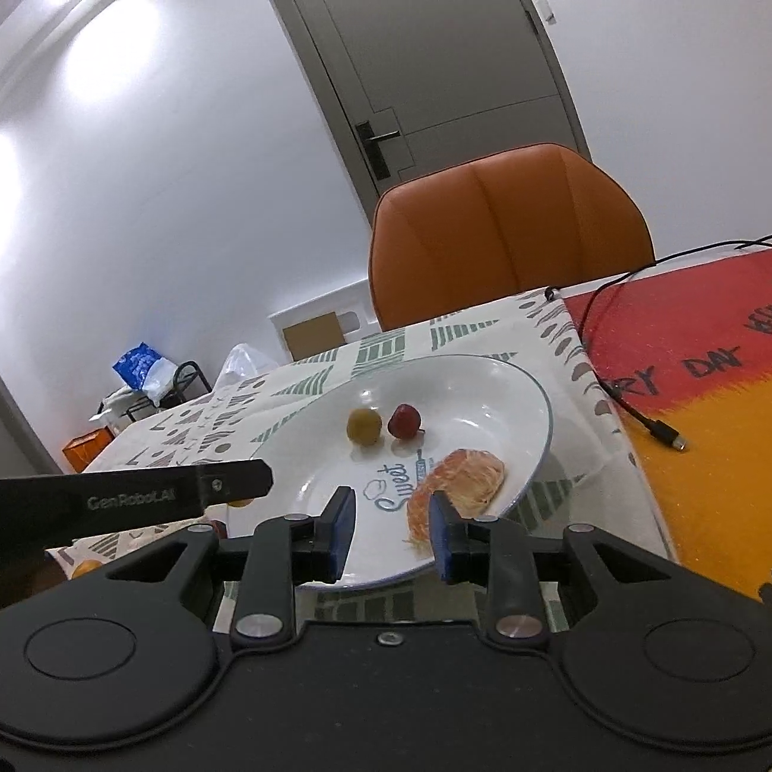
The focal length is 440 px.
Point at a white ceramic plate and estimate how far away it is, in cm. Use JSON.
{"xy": [481, 403], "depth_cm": 29.5}
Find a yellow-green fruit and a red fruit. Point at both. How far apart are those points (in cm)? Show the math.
Yellow-green fruit: pixel (363, 430), depth ≈ 32.0 cm
Red fruit: pixel (405, 421), depth ≈ 30.5 cm
Offset across the image ≈ 3.1 cm
Depth offset = 32.0 − 30.5 = 1.5 cm
Total distance = √(offset across the image² + depth offset²) = √(3.1² + 1.5²) = 3.4 cm
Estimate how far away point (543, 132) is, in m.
1.363
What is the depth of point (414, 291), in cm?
68.5
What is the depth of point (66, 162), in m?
1.508
